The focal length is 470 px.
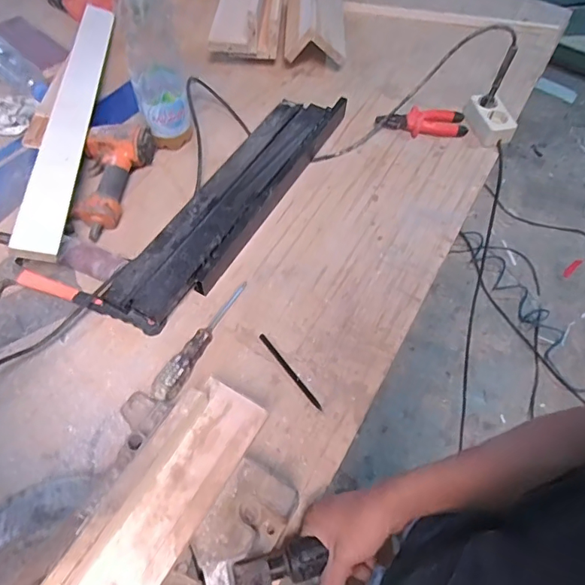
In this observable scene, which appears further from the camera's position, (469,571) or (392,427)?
(392,427)

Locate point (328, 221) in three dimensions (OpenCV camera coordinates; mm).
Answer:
(61, -121, 804)

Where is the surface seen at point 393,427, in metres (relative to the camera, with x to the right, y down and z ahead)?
(0.300, 0.400, 1.406)

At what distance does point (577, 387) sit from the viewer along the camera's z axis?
1.497m

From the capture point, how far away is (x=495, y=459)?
0.445m

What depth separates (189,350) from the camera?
25.24 inches

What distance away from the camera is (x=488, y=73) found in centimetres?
106.6

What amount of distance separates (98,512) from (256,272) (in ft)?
1.304

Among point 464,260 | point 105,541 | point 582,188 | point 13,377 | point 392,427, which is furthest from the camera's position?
point 582,188

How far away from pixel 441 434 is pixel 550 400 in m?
0.386

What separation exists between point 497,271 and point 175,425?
149.4 cm

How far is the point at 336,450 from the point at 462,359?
3.470ft

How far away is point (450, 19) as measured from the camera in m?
1.101

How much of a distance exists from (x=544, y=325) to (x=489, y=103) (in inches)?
37.43

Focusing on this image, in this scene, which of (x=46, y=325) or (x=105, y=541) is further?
(x=46, y=325)

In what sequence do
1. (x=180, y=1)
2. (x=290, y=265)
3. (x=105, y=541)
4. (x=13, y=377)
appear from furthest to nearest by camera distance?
(x=180, y=1), (x=290, y=265), (x=13, y=377), (x=105, y=541)

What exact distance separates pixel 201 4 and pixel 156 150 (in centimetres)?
48.4

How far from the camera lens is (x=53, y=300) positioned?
0.694 metres

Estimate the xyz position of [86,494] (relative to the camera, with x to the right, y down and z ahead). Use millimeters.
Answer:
(-219, 215, 498)

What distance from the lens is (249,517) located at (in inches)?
20.68

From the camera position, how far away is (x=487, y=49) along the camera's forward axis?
102.2cm

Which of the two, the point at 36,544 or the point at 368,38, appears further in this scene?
the point at 368,38

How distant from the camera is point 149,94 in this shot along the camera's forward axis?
0.771 meters
